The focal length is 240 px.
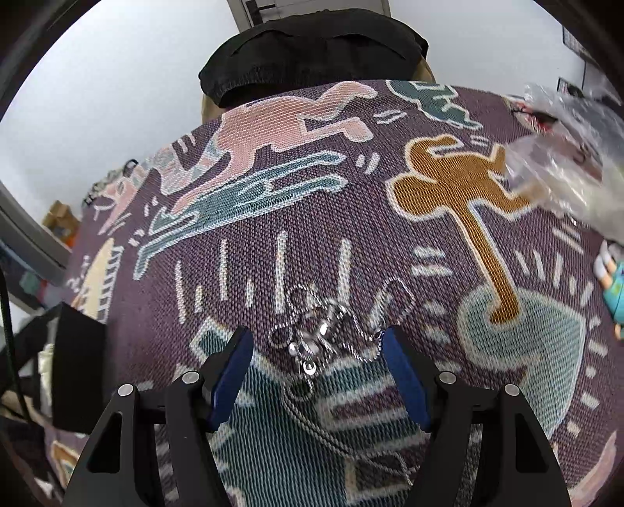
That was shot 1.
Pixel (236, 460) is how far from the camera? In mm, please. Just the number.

98

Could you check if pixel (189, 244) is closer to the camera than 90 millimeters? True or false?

false

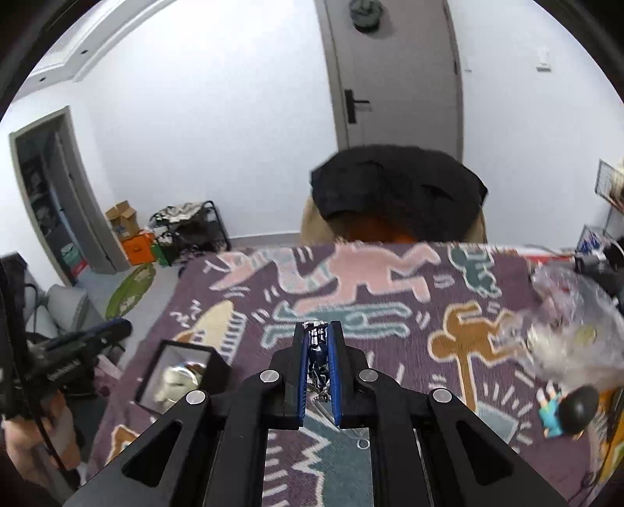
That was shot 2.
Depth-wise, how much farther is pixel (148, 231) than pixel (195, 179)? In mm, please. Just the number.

291

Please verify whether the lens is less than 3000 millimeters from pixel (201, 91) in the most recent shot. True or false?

true

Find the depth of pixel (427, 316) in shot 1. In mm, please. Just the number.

121

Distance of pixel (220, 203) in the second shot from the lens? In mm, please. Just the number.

1779

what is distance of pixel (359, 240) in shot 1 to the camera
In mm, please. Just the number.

154

